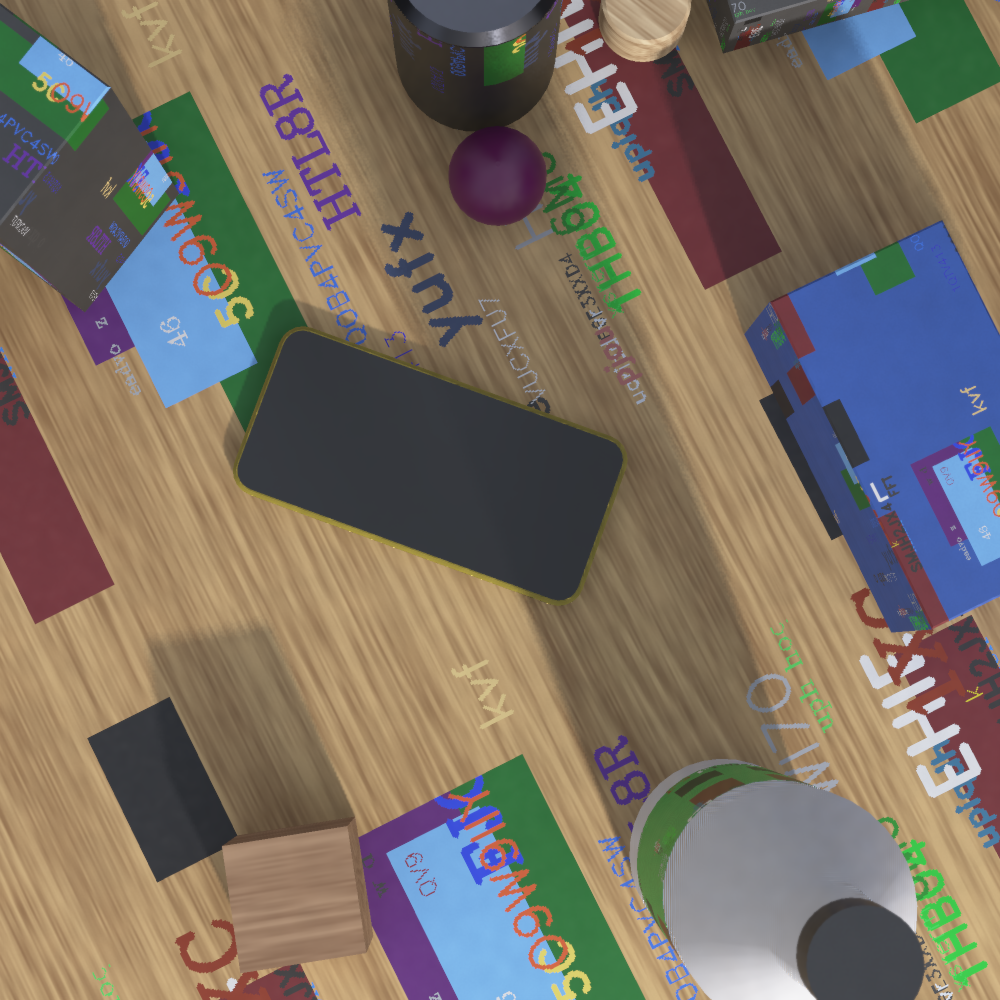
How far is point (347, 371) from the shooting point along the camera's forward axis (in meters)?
0.815

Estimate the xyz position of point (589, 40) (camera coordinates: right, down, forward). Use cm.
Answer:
(3.7, -19.1, 83.6)

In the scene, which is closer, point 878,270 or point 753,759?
point 878,270

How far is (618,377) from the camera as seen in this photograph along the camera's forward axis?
0.824 meters

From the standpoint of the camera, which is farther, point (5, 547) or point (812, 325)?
point (5, 547)

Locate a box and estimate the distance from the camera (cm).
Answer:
[898,420], 74.7 cm

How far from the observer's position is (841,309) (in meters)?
0.750

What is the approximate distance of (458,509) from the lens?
0.811 m

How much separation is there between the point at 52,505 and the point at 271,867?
6.97 inches

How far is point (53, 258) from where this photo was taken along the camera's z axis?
74.3cm

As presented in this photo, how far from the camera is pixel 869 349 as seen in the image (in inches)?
29.50

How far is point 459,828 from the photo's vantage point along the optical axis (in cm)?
80.9

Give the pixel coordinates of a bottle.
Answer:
(776, 887)

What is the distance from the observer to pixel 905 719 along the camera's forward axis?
2.670ft

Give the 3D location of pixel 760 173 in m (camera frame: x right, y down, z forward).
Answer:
(0.108, -0.135, 0.832)

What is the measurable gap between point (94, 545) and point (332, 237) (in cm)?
15.9

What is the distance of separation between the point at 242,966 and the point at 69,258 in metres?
0.275

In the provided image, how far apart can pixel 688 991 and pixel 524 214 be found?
0.318 m

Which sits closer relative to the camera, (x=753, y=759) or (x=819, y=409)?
(x=819, y=409)
